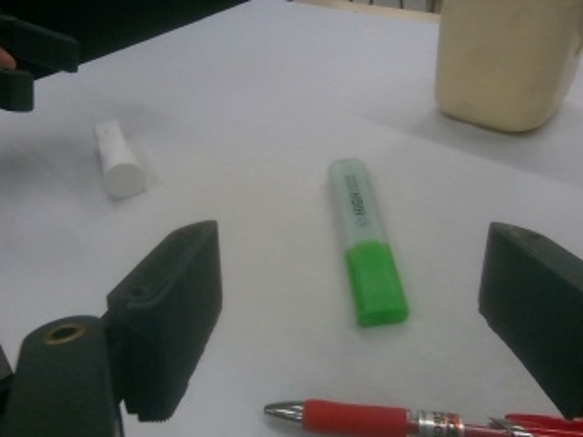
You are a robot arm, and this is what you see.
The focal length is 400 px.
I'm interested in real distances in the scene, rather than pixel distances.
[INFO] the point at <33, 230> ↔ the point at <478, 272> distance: 27.8 cm
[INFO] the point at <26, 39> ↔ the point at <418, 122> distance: 29.3 cm
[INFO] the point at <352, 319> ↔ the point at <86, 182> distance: 23.0 cm
